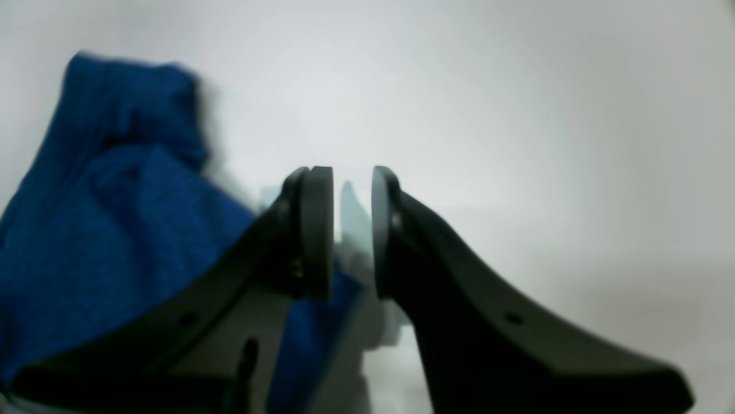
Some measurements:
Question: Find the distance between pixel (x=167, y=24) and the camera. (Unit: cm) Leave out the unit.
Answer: 18.2

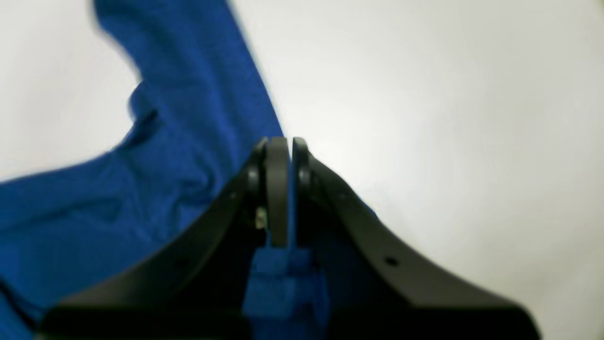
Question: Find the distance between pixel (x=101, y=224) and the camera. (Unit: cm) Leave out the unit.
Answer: 22.3

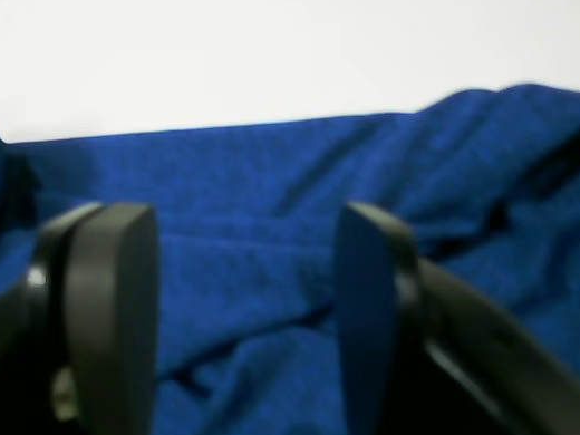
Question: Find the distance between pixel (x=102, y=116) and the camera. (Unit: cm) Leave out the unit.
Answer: 29.4

